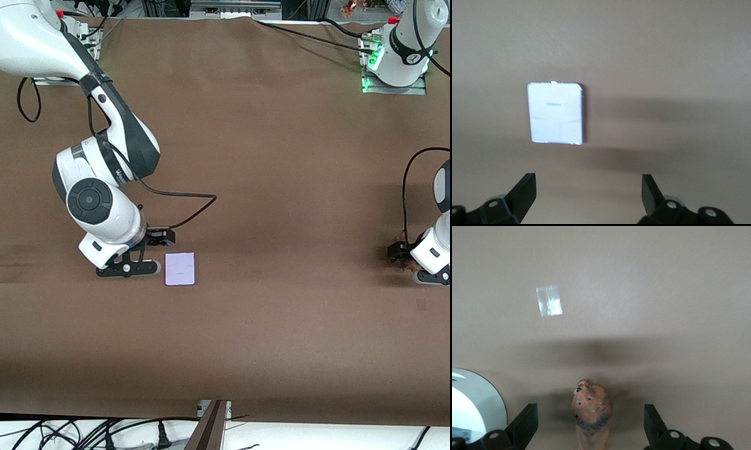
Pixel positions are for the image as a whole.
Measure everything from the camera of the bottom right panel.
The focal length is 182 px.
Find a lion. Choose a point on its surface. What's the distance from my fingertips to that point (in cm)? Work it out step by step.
Where the fingertips would meet: at (591, 408), depth ~ 16.4 cm
Lion: at (590, 412), depth ~ 13.6 cm
Forward = object depth - fingertip depth = 13.6 - 16.4 = -2.8 cm
Right of the fingertips ~ 0.1 cm
Down from the fingertips ~ -0.7 cm
Straight-line distance = sqrt(forward**2 + right**2 + down**2) = sqrt((-2.8)**2 + 0.1**2 + (-0.7)**2) = 2.9 cm
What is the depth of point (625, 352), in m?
0.199
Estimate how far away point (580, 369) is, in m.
0.200
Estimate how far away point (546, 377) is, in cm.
20.0
